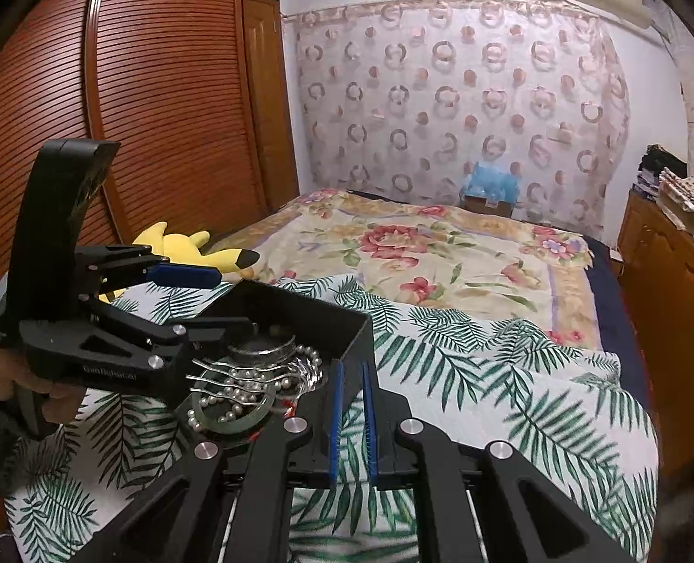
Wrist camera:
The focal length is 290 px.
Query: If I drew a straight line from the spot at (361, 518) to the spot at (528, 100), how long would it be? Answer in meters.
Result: approximately 2.007 m
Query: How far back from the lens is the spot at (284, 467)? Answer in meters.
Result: approximately 0.061 m
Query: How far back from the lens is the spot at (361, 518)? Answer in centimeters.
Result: approximately 12.7 cm
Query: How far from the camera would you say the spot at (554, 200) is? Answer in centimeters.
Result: approximately 144.1 cm
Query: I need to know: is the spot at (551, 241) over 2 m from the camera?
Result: no
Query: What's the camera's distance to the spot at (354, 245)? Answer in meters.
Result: approximately 1.041 m
